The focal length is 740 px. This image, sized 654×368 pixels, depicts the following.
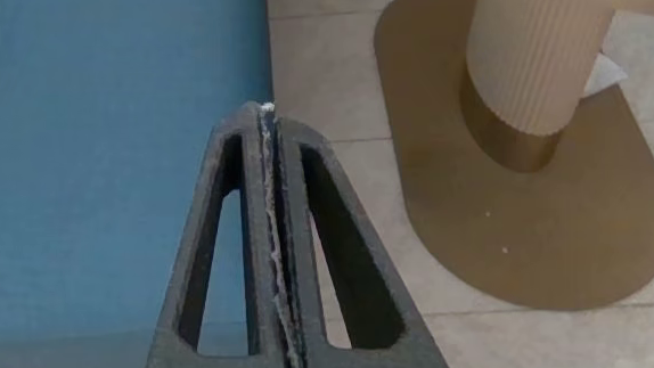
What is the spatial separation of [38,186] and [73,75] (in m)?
0.14

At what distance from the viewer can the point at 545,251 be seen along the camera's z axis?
3.821ft

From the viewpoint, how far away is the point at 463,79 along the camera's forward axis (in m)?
1.31

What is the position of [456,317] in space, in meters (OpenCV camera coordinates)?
(0.175, 0.187, 1.104)

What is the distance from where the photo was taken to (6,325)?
1.877 feet

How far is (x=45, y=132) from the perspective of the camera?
694mm

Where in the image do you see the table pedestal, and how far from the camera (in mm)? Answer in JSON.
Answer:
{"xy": [533, 74], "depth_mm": 1105}

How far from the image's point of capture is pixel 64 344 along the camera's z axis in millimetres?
584

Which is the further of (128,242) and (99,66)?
(99,66)

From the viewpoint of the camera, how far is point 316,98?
4.443ft

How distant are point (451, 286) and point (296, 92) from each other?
17.79 inches

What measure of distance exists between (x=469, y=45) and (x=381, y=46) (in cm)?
23.6

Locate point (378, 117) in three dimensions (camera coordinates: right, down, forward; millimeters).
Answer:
(83, -115, 1329)

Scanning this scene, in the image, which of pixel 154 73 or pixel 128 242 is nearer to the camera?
pixel 128 242

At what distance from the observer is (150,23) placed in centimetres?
78.9

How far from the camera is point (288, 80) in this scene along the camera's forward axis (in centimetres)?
138.1

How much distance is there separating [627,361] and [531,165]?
32.3 centimetres
